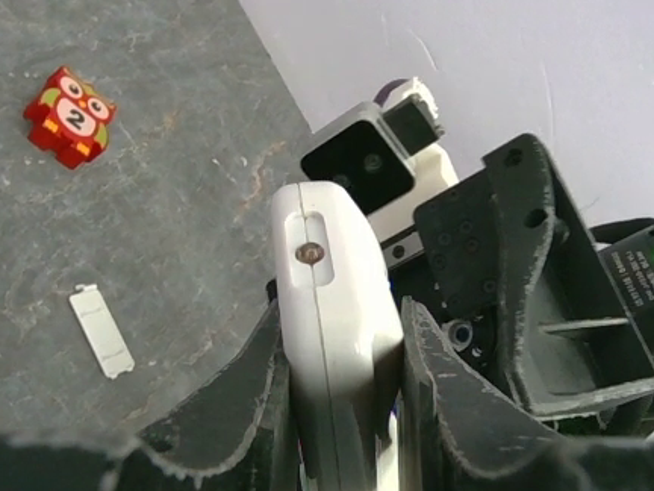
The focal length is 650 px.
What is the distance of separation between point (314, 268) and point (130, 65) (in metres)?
0.52

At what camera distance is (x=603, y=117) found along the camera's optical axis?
0.71 m

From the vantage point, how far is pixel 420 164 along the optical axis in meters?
0.29

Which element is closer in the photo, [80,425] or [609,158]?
[80,425]

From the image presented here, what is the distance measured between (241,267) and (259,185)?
0.12 meters

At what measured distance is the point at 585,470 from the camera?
0.03m

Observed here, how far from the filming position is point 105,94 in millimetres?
528

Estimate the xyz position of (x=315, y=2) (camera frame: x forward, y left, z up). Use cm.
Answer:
(82.4, 1.3, 30.9)

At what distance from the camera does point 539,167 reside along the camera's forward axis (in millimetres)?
228

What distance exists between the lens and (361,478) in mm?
116

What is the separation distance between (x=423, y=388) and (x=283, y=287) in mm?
31

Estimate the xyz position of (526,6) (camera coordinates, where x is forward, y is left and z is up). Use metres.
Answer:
(0.727, -0.228, 0.273)

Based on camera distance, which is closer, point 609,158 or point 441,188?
point 441,188

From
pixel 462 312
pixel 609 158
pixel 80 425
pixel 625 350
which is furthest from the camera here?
pixel 609 158

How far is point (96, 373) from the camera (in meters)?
0.40

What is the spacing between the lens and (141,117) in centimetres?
55.4

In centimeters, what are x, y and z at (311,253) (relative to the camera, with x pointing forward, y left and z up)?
(11.5, 0.3, -0.1)

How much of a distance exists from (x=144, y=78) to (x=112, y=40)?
0.04 meters

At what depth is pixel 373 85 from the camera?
81.4 cm

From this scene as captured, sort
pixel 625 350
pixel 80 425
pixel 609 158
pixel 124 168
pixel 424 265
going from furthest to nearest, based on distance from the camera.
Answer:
pixel 609 158, pixel 124 168, pixel 80 425, pixel 424 265, pixel 625 350

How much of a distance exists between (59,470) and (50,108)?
46.0 centimetres

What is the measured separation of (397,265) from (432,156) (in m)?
0.05

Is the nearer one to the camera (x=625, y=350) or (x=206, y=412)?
(x=206, y=412)
